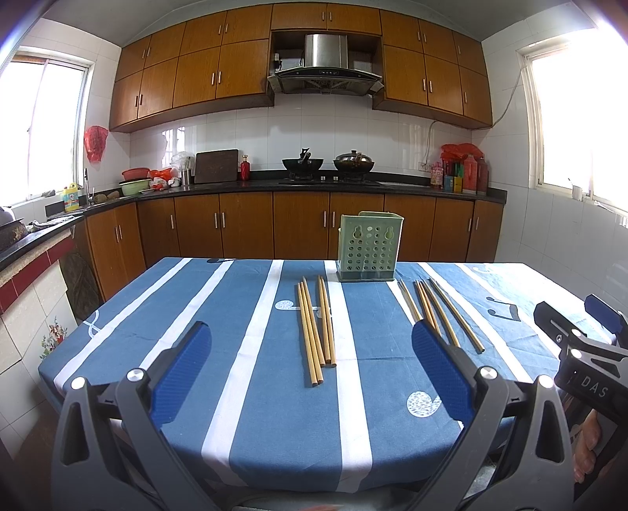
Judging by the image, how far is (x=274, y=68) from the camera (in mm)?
1568

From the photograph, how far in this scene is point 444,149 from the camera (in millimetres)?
1874

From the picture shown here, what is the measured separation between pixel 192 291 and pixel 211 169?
5.930 ft

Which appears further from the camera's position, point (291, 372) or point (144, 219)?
point (144, 219)

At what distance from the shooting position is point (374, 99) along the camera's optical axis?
1.720 metres

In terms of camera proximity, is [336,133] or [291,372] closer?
[291,372]

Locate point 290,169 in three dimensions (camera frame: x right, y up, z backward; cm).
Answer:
(-16.8, 64.4, -169.4)

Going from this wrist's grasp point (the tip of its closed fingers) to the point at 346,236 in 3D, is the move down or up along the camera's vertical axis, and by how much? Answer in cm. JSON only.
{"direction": "up", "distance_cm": 7.4}

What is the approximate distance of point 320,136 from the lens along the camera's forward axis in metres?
1.907

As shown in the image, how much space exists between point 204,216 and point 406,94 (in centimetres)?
178.2

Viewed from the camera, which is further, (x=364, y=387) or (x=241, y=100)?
(x=241, y=100)

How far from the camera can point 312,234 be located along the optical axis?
1624mm

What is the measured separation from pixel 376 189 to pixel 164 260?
4.383 ft

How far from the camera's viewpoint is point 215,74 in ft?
4.487

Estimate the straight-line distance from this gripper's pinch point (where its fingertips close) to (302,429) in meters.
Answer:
0.149

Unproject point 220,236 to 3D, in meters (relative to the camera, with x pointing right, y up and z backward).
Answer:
(-0.657, 0.140, -1.611)

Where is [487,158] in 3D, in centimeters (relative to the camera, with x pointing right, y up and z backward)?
(163.8, 92.3, -169.8)

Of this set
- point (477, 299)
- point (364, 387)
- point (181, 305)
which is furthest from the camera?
point (477, 299)

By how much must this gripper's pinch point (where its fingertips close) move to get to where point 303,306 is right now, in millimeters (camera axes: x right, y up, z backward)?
(-16, -51, -278)

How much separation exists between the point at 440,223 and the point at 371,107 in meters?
1.184

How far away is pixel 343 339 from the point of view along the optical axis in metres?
0.331

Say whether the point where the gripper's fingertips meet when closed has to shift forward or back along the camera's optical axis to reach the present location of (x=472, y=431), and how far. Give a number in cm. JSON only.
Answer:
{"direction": "back", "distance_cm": 8.9}

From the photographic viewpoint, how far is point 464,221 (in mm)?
1599

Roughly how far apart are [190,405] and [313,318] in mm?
228

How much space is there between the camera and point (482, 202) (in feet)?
5.070

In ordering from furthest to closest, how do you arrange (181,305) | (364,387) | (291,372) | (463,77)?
1. (463,77)
2. (181,305)
3. (291,372)
4. (364,387)

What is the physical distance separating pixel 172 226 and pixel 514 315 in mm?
1939
